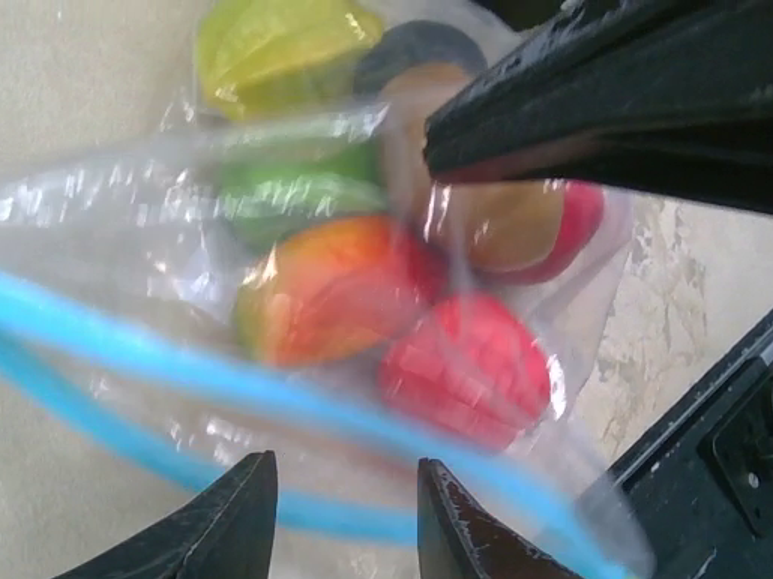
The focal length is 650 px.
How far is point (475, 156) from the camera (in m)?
0.117
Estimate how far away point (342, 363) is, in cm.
24.4
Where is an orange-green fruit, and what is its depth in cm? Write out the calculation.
Pixel: (344, 284)
Edge pixels: (237, 331), (426, 250)
Apparent size = sqrt((426 - 237)^2 + (331 - 250)^2) = 206 px
Physical size: about 7.8 cm
Distance = focal length * physical size / apparent size = 650 * 7.8 / 206 = 24.6 cm
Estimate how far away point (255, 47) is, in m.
0.241
